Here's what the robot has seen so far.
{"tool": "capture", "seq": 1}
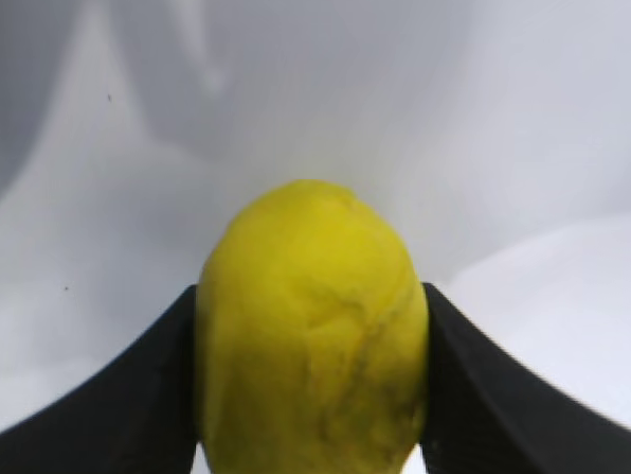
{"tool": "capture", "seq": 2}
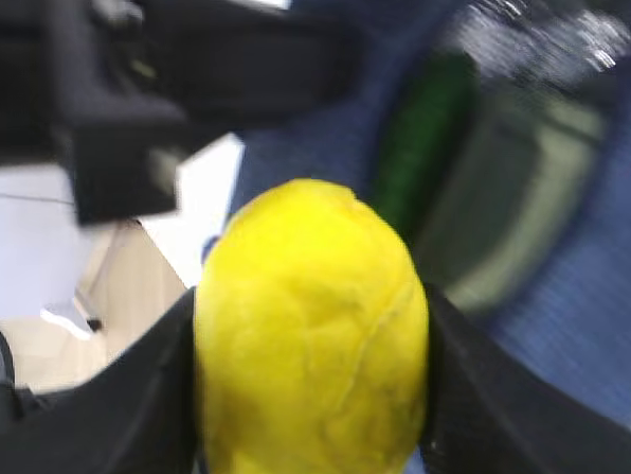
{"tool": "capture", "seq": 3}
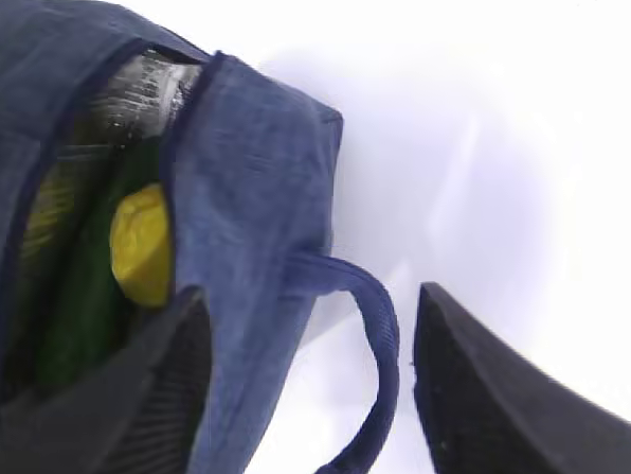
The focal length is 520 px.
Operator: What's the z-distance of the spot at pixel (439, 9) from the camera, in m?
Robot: 0.339m
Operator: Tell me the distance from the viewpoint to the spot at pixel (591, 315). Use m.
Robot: 0.303m
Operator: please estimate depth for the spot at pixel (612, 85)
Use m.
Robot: 0.304m
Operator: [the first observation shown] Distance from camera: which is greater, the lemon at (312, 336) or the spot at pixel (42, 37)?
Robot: The spot at pixel (42, 37)
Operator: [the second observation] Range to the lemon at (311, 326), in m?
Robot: 0.091m
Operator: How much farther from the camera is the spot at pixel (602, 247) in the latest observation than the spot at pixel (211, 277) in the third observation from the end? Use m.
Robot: 0.205m
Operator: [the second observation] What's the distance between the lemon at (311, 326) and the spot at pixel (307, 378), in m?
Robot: 0.009m
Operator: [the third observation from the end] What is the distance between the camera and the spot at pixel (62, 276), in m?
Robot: 0.157m
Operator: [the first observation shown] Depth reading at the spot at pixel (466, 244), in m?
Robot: 0.140m
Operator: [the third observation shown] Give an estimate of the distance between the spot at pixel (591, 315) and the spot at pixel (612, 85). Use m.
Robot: 0.134m
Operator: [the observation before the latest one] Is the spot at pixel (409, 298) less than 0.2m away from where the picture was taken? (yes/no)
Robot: Yes
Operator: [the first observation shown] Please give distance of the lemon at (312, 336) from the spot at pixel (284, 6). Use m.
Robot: 0.080m
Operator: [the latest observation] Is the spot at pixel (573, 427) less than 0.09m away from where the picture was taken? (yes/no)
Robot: Yes
